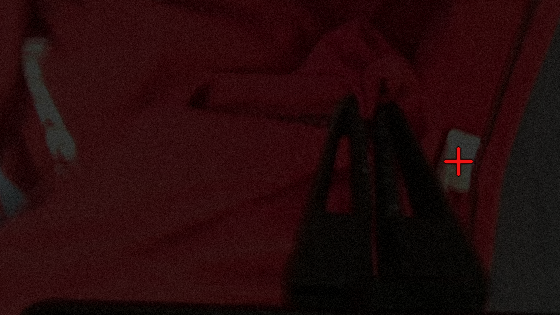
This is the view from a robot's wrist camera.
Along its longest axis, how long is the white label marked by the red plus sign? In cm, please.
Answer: 2.7 centimeters.
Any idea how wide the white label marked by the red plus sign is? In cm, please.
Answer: 1.4 centimeters.
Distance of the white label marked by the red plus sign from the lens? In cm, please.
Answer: 15.0 centimeters.
